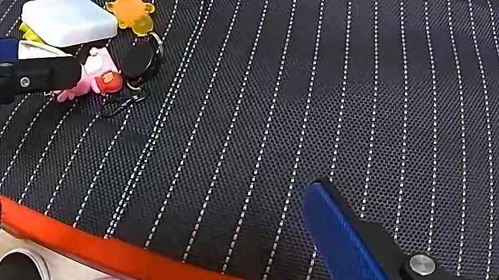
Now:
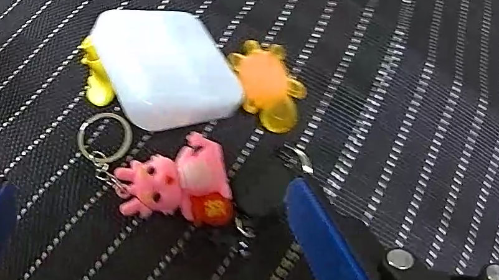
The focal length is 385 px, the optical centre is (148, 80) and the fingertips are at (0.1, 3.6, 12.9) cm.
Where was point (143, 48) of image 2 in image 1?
[50, 11]
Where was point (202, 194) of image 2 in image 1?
[100, 74]
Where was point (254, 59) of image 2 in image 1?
[120, 1]
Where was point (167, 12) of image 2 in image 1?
out of view
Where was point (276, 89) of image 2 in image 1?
[137, 12]
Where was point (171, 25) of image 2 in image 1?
[67, 0]
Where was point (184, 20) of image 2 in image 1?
out of view
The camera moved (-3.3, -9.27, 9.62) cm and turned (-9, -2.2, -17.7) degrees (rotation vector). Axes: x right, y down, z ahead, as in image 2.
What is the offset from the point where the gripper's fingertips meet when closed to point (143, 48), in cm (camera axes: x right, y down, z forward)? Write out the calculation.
Same point in image 1: (50, 11)
Lens distortion: small
Without the rotation = (50, 11) rotated by (9, 2.2, 17.7) degrees = (97, -78)
Shift in y = -78 - 48 = -126 px
Pixels from centre = -78 - 80 = -158 px
Depth = (focal length × move down - pixels from centre × move ahead) / shift = (385 × (-9.27) - (-158) × 9.62) / (-126) = (-3568.95 - (-1519.96)) / (-126) = -2048.99 / (-126) = 16.3 cm
Right of the camera = (x - centre x) × depth / focal length = (143 - 148) × 16.3 / 385 = -0.2 cm
Down from the camera = (y - centre y) × depth / focal length = (48 - 80) × 16.3 / 385 = -1.4 cm
From the fingertips = (right, down, depth) - fingertips = (-0.2, -1.4, 16.3) - (0.1, 3.6, 12.9) = (-0.3, -5.0, 3.4) cm
Would closing now pinch that exact spot? no
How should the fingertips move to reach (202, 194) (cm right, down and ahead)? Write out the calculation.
Same point in image 1: (100, 74)
Lens distortion: small
Without the rotation = (100, 74) rotated by (9, 2.2, 17.7) degrees = (128, 2)
Shift in y = 2 - 194 = -192 px
Pixels from centre = 2 - 80 = -78 px
Depth = (focal length × move down - pixels from centre × move ahead) / shift = (385 × (-9.27) - (-78) × 9.62) / (-192) = (-3568.95 - (-750.36)) / (-192) = -2818.59 / (-192) = 14.7 cm
Right of the camera ≈ 2.2 cm
Down from the camera ≈ 4.5 cm
From the fingertips = (right, down, depth) - fingertips = (2.2, 4.5, 14.7) - (0.1, 3.6, 12.9) = (2.1, 0.9, 1.8) cm
Would closing now pinch that exact spot? maybe
